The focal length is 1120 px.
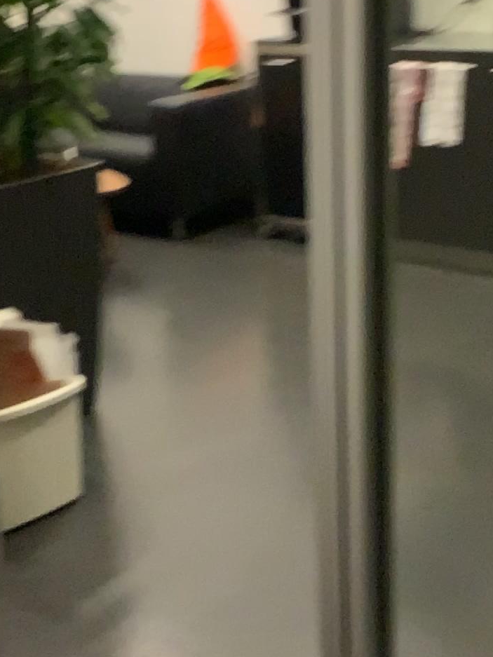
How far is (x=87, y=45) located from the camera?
2985 millimetres

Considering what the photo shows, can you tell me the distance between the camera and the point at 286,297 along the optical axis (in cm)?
429

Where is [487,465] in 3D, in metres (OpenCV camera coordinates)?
(0.62, 0.35, 2.94)

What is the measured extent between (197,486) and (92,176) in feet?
3.02

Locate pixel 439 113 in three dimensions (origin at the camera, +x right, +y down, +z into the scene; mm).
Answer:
(763, -852, 4421)

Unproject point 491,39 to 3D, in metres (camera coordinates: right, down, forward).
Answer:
(1.05, -1.24, 4.78)

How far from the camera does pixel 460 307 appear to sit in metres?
4.03

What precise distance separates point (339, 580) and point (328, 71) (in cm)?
79

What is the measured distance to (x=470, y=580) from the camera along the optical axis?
244cm

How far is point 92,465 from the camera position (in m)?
3.02

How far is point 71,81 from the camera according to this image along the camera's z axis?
299 centimetres

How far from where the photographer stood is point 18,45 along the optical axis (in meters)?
2.92

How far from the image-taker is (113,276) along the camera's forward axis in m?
4.52

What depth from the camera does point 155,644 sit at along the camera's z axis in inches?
88.9
